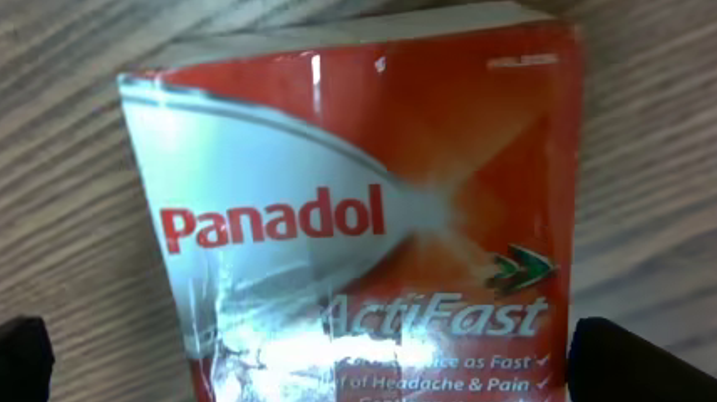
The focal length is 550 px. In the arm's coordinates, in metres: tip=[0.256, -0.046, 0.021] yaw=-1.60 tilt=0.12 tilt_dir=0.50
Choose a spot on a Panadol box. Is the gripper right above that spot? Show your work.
Panadol box: pixel (357, 218)
Where the gripper would land: (301, 338)
Gap right in the image ≈ 0.009 m
Gap up in the image ≈ 0.024 m
Image right, in the arm's axes = (cos(yaw), sin(yaw)) = (cos(-1.60), sin(-1.60)) = (-0.029, -1.000)
Image up, in the arm's axes = (-sin(yaw), cos(yaw)) = (1.000, -0.029)
Move = gap right × image right + gap up × image up = 0.009 × (-0.029, -1.000) + 0.024 × (1.000, -0.029) = (0.024, -0.010) m
Goal = tip + move = (0.256, -0.046) + (0.024, -0.010) = (0.280, -0.056) m
Length of the move = √(0.024² + (-0.010)²) = 0.026 m
Lined up (within 0.02 m)? 0.026 ≥ 0.02, so no
